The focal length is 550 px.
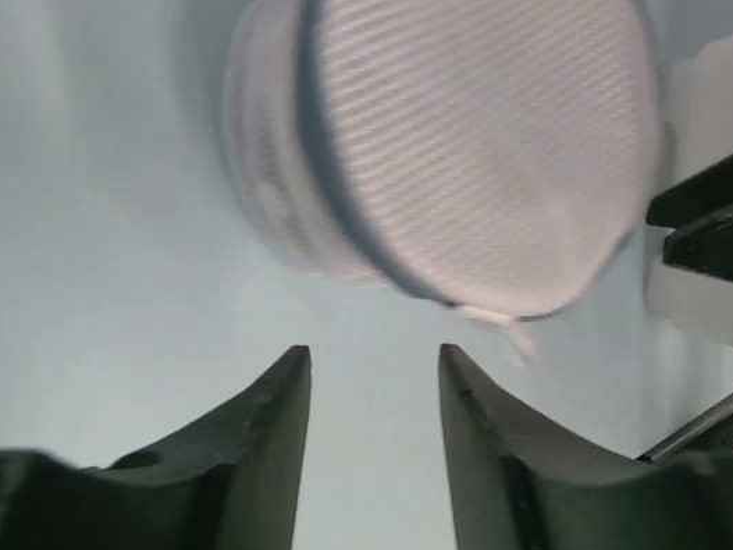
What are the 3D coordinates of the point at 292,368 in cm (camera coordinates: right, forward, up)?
(-1.7, 12.6, -2.1)

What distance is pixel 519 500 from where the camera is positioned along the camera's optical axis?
6.2 centimetres

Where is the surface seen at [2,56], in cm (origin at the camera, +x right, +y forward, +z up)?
(-13.4, 20.5, 8.0)

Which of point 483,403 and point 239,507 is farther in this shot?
point 483,403

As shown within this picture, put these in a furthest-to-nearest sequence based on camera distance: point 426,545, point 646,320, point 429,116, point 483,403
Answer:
point 646,320
point 426,545
point 429,116
point 483,403

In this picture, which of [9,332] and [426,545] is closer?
[9,332]

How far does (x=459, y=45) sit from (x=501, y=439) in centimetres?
13.9

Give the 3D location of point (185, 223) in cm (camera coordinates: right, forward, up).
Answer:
(-8.1, 24.7, 2.3)

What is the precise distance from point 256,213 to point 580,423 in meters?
0.319

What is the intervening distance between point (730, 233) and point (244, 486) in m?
0.210

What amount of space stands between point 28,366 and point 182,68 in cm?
13.9

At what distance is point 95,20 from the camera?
0.719 ft

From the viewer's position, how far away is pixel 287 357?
0.135m

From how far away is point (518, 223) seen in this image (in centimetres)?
19.9

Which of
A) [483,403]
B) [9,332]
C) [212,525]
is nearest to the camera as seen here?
[212,525]

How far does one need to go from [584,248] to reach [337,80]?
0.402 feet

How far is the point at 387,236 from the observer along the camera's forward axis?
0.173m

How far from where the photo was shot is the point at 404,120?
6.75 inches

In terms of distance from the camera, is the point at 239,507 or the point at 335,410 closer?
the point at 239,507

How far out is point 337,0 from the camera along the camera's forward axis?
15.7 cm

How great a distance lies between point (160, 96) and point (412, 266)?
0.137m

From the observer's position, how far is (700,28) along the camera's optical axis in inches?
17.60

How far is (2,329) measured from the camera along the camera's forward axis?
0.701 feet
